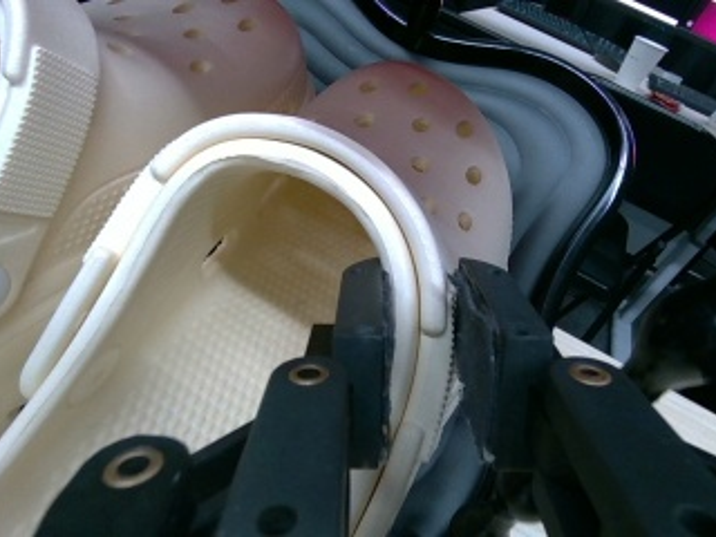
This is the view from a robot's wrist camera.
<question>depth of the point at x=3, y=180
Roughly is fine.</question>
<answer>89 mm.</answer>
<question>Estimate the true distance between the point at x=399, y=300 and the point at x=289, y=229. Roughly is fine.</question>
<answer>106 mm.</answer>
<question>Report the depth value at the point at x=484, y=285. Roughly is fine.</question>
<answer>88 mm.</answer>
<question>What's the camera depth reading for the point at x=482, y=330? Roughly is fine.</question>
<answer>77 mm.</answer>
